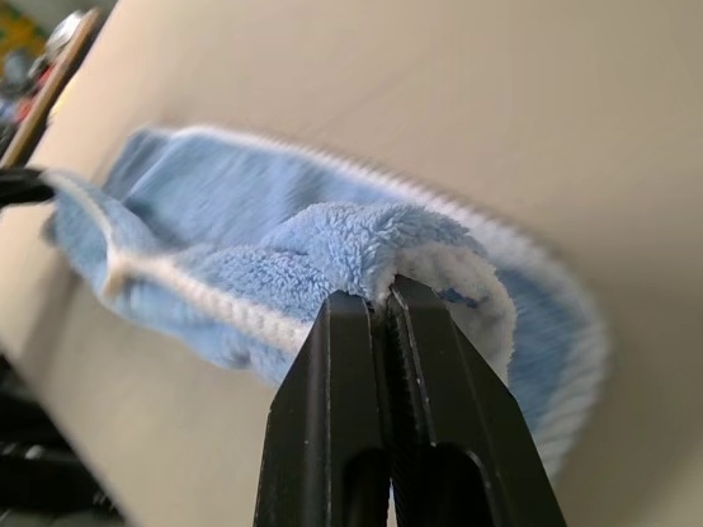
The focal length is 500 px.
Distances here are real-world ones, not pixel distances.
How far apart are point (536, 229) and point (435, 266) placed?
0.068 meters

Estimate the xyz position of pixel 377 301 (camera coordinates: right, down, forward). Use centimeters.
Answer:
(0.4, 0.6, 8.6)

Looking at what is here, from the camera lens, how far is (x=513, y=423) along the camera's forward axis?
0.063 m

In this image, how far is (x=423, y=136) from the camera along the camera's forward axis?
209 mm

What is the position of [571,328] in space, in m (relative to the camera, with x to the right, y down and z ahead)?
(0.060, 0.018, 0.140)

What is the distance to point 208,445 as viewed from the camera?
21.6 cm

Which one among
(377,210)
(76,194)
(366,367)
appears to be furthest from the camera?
(76,194)

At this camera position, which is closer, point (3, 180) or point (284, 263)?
point (284, 263)

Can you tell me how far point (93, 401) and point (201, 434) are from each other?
0.118 m

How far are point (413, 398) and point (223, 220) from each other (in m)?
0.212

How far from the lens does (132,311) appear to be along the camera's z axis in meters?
0.248

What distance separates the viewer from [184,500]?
214mm

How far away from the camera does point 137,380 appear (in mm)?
272

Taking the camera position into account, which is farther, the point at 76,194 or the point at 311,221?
the point at 76,194

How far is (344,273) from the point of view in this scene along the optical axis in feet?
0.305

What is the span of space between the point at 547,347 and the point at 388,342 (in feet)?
0.259

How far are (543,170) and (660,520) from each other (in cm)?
10.1

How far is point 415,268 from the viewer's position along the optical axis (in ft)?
0.330

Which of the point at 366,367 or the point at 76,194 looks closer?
the point at 366,367

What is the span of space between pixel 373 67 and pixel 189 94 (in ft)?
0.692

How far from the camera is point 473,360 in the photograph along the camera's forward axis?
0.069 metres

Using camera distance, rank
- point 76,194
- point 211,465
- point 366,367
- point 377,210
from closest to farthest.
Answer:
point 366,367
point 377,210
point 211,465
point 76,194

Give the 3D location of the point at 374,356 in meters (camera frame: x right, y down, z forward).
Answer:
(0.003, 0.013, 0.074)
